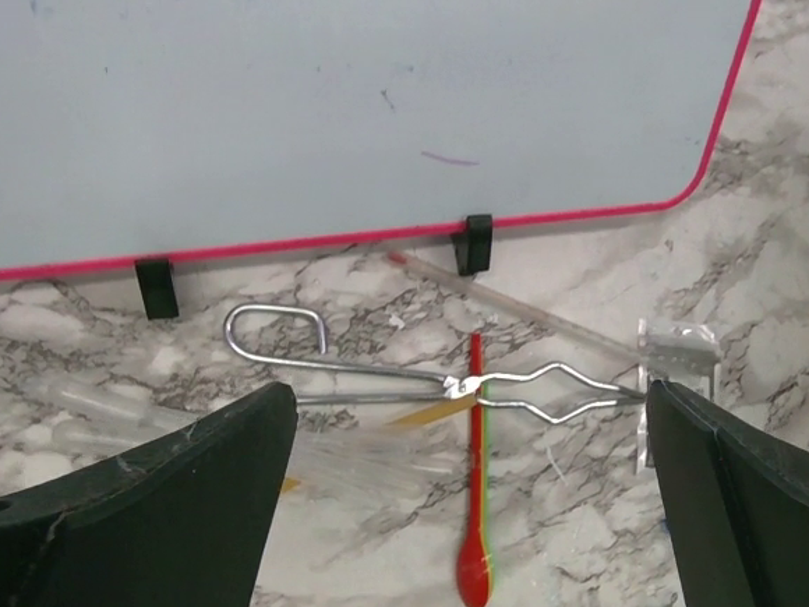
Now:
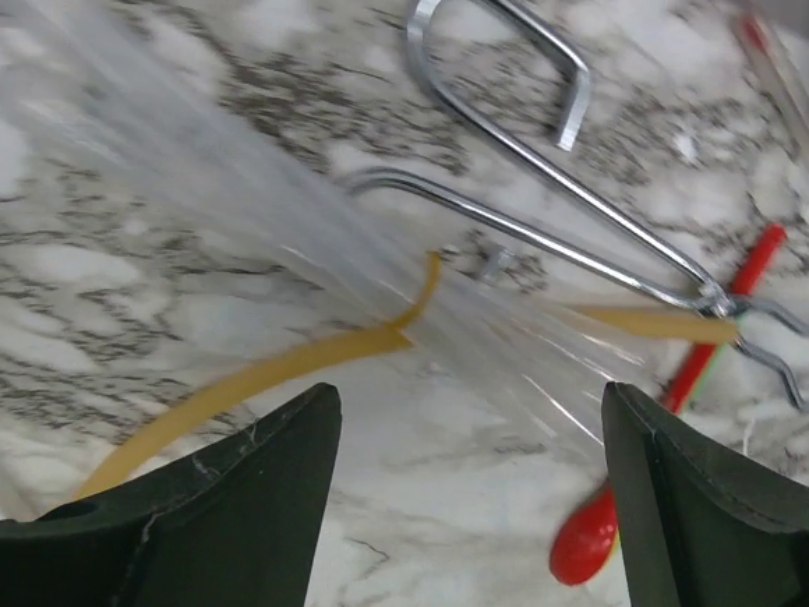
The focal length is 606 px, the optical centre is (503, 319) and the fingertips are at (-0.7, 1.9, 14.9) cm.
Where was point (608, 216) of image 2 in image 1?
[370, 372]
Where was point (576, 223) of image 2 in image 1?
[357, 383]
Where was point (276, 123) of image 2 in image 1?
[182, 404]
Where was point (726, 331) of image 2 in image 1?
[472, 400]
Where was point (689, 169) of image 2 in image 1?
[405, 330]
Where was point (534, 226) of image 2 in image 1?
[332, 395]
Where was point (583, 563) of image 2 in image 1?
[479, 590]
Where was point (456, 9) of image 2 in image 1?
[244, 319]
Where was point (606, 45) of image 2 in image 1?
[325, 299]
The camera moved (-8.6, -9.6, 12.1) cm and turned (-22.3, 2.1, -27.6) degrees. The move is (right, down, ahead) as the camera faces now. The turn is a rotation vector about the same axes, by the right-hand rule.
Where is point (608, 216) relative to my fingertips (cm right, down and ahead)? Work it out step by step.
In image 1: (370, 372)
Lens distortion: small
Corrected for the turn = (370, 372) rotated by (22.3, -2.1, 27.6) degrees = (387, 59)
Disparity in x = 387 − 608 = -221 px
Pixels from centre = 387 − 503 = -116 px
Depth = (focal length × move right − pixels from centre × move ahead) / disparity = (606 × (-8.6) − (-116) × 12.1) / (-221) = (-5211.6 − (-1403.6)) / (-221) = -3808 / (-221) = 17.2 cm
Right of the camera = (x − centre x) × depth / focal length = (608 − 503) × 17.2 / 606 = 3.0 cm
Down from the camera = (y − centre y) × depth / focal length = (216 − 319) × 17.2 / 606 = -2.9 cm
Offset = (right, down, depth) − fingertips = (3.0, -2.9, 17.2) − (-0.7, 1.9, 14.9) = (3.7, -4.8, 2.3) cm
Between the fingers? no
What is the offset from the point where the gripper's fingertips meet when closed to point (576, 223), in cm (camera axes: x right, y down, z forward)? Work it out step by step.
In image 1: (357, 383)
Lens distortion: small
Corrected for the turn = (357, 383) rotated by (22.3, -2.1, 27.6) degrees = (369, 63)
Disparity in x = 369 − 576 = -207 px
Pixels from centre = 369 − 503 = -134 px
Depth = (focal length × move right − pixels from centre × move ahead) / disparity = (606 × (-8.6) − (-134) × 12.1) / (-207) = (-5211.6 − (-1621.4)) / (-207) = -3590.2 / (-207) = 17.3 cm
Right of the camera = (x − centre x) × depth / focal length = (576 − 503) × 17.3 / 606 = 2.1 cm
Down from the camera = (y − centre y) × depth / focal length = (223 − 319) × 17.3 / 606 = -2.7 cm
Offset = (right, down, depth) − fingertips = (2.1, -2.7, 17.3) − (-0.7, 1.9, 14.9) = (2.8, -4.6, 2.4) cm
Between the fingers? no
